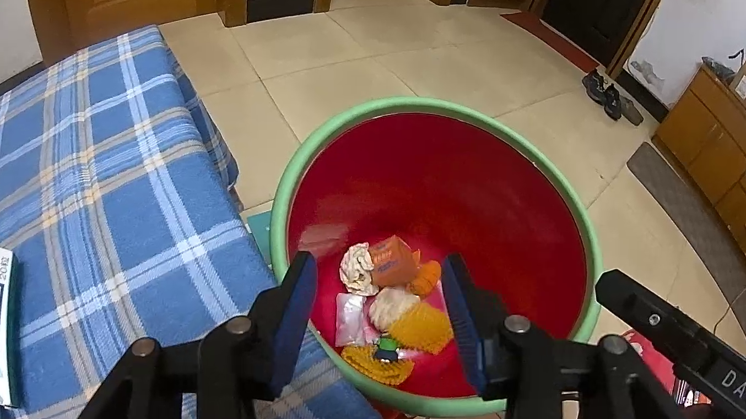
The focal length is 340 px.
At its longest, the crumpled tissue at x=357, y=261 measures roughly 6.6 centimetres.
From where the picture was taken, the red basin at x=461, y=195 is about 35.6 centimetres away.
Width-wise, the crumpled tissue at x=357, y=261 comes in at 4.3 centimetres.
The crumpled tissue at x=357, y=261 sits 40.4 centimetres from the camera.
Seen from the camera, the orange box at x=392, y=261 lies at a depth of 40.3 centimetres.
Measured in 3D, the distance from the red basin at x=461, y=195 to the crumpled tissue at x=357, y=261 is 15.0 centimetres.
